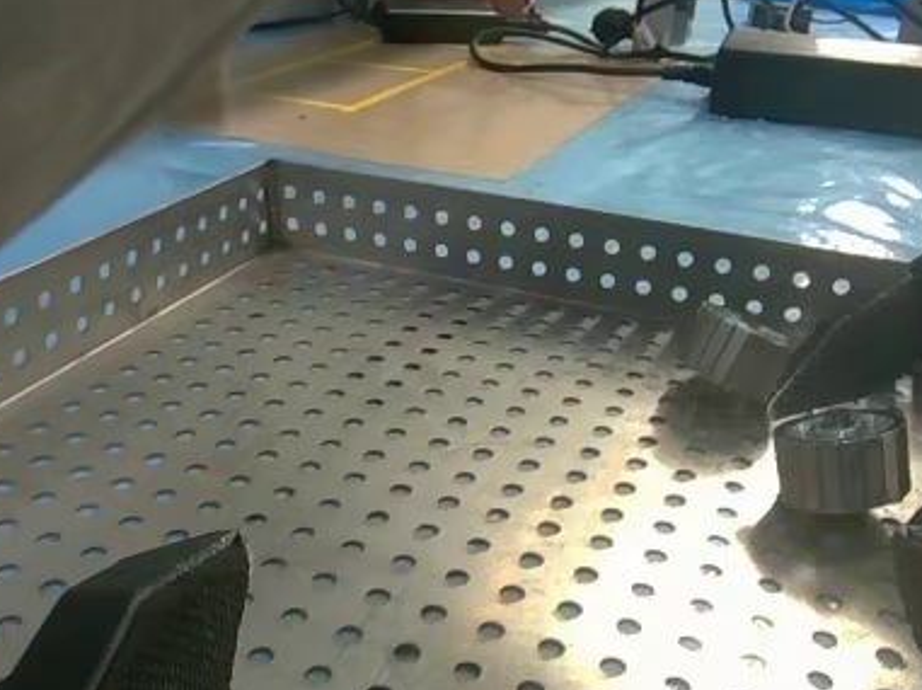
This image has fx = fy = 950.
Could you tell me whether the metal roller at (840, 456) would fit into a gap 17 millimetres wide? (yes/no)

no

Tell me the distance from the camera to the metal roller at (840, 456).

approx. 253 millimetres

